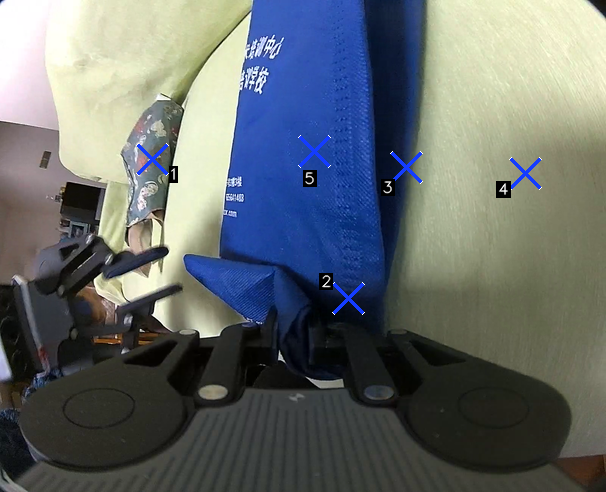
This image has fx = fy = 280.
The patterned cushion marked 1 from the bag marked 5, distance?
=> 0.458 meters
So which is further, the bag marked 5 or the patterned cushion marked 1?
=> The patterned cushion
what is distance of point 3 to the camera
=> 0.124 meters
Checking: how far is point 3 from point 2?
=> 0.069 meters
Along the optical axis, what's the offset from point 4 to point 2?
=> 0.044 meters
